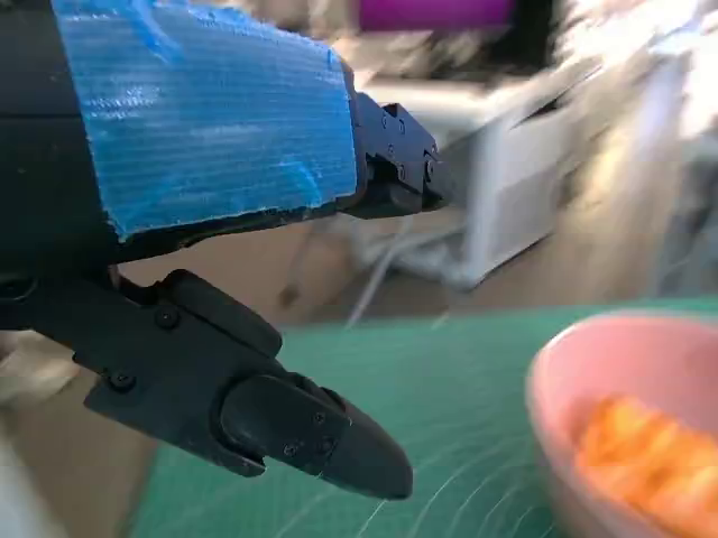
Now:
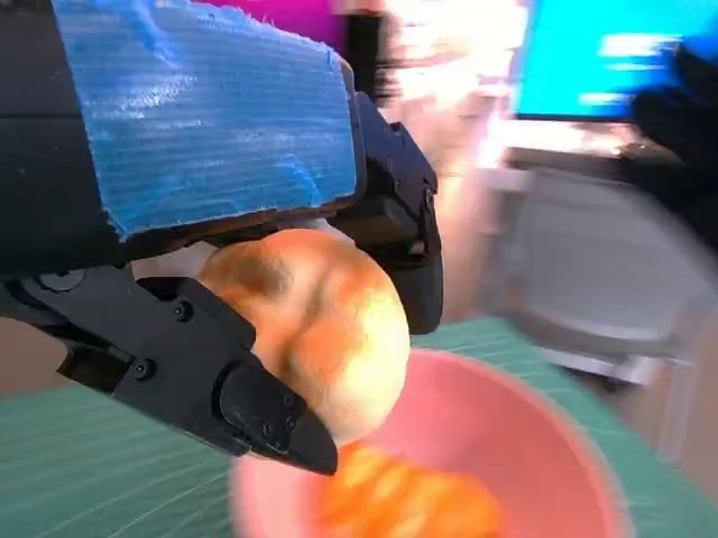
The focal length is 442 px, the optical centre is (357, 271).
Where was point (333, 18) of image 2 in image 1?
out of view
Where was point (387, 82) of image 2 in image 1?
[558, 44]
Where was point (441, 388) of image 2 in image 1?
[713, 362]
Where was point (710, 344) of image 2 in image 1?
out of view
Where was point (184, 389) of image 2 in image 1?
on the gripper
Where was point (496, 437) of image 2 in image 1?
out of view
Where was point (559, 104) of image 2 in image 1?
out of view
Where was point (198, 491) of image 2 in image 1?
[442, 431]
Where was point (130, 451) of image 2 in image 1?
[374, 387]
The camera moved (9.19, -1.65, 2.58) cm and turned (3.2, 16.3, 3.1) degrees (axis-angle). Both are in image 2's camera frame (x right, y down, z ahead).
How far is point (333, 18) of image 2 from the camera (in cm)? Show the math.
In image 1: out of view, so can't triangulate
Depth: about 157.7 cm
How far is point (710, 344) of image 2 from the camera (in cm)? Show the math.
In image 1: out of view, so can't triangulate
Depth: about 173.3 cm
